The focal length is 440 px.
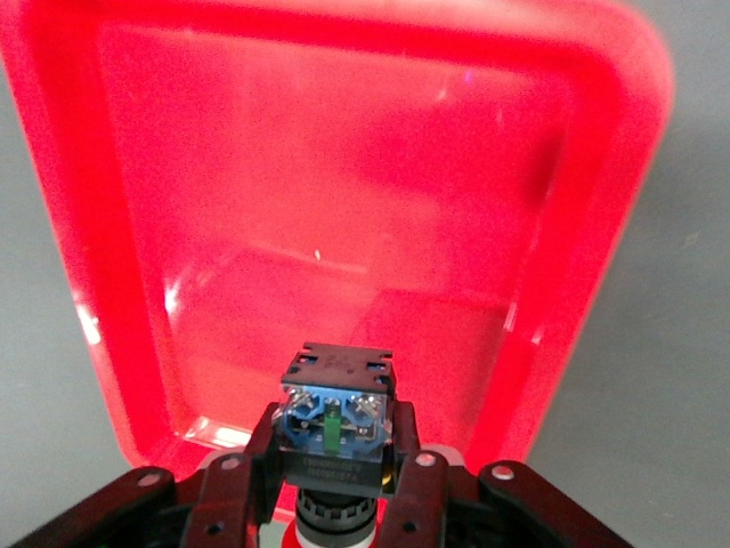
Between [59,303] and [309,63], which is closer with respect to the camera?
[309,63]

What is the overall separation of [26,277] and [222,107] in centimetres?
20.2

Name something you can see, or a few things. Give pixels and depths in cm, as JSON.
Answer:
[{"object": "button", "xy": [333, 426], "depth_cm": 12.9}]

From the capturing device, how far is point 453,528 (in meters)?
0.107

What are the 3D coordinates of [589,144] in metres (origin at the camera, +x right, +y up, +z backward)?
(0.085, 0.052, -0.168)

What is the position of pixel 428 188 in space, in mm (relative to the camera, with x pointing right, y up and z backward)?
(28, 42, -205)

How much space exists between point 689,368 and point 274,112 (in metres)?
0.239

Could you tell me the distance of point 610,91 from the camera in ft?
0.501

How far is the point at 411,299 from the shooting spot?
23.7 cm

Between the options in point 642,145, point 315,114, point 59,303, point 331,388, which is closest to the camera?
point 331,388

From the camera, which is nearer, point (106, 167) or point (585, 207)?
point (585, 207)

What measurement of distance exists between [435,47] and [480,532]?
164mm

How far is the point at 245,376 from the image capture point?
0.295 metres

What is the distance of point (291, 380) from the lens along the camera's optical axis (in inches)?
5.24

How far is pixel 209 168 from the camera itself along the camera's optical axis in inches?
8.86

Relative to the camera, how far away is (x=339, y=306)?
9.81 inches

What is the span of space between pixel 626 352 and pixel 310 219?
0.175 meters

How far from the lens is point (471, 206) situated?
0.671 feet
